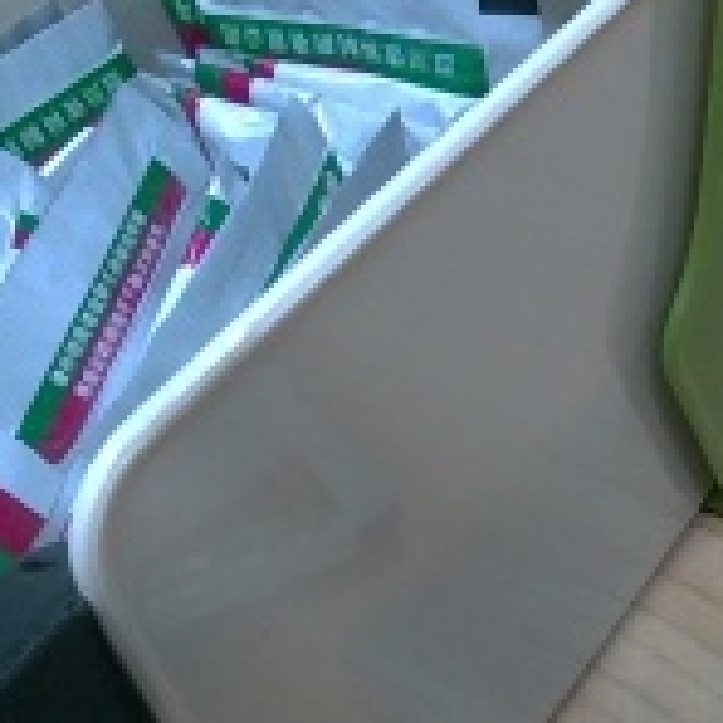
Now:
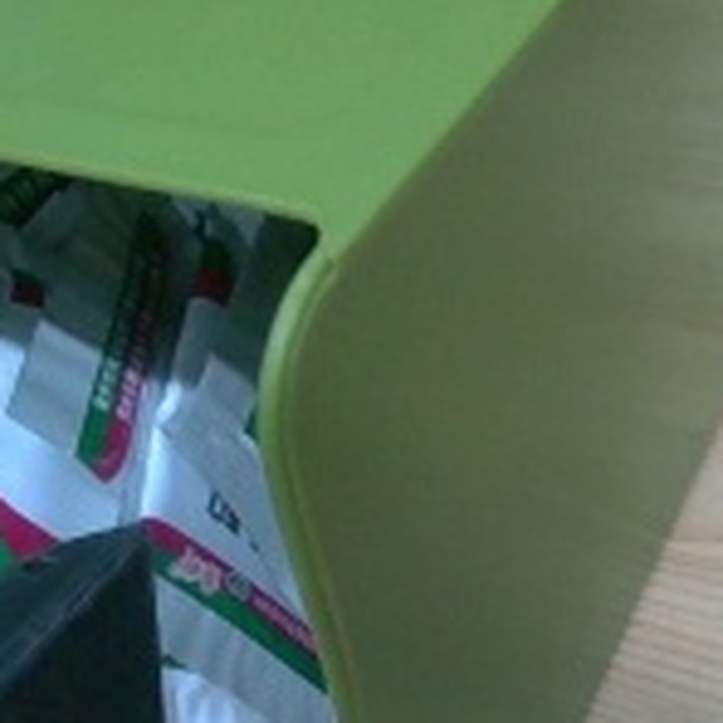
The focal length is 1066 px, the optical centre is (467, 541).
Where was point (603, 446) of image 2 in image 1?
out of view
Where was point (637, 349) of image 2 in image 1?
out of view
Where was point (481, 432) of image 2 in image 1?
out of view
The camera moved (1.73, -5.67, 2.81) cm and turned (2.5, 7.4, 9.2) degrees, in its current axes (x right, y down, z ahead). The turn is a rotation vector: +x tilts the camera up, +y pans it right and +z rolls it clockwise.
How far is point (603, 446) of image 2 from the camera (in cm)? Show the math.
In image 1: out of view, so can't triangulate
Estimated depth ≈ 16.1 cm
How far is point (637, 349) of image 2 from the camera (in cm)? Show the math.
In image 1: out of view, so can't triangulate
Estimated depth ≈ 16.4 cm
